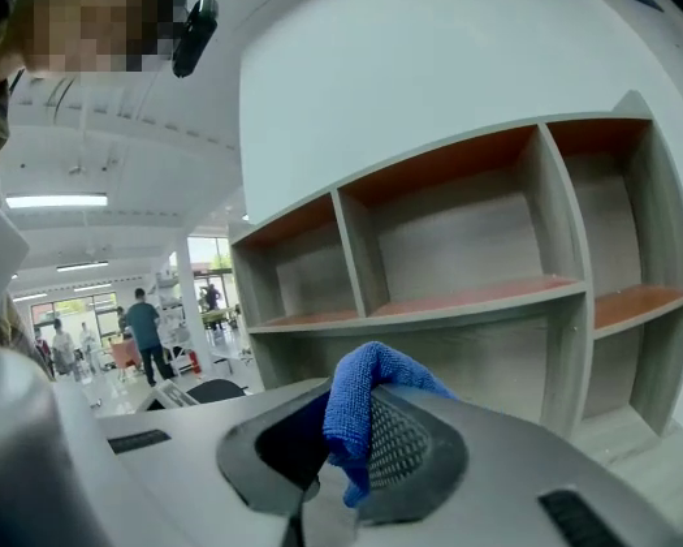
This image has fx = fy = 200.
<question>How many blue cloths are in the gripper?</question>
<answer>One cloth</answer>
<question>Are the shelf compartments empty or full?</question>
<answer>The shelf compartments are empty.</answer>
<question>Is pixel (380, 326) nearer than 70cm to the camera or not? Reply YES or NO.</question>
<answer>YES</answer>
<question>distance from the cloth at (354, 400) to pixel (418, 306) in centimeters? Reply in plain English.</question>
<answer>The vector from the cloth at (354, 400) to pixel (418, 306) has a length of 23.1cm.</answer>
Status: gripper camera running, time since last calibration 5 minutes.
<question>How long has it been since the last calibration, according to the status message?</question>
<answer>It has been 5 minutes since the last calibration.</answer>
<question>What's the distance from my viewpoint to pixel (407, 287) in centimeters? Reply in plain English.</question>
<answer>From the viewpoint of this photo, pixel (407, 287) is 37.9cm away.</answer>
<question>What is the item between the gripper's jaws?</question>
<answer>A blue cloth is between the gripper's jaws.</answer>
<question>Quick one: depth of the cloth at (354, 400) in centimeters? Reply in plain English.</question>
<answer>The cloth at (354, 400) sits 7.8cm from the camera.</answer>
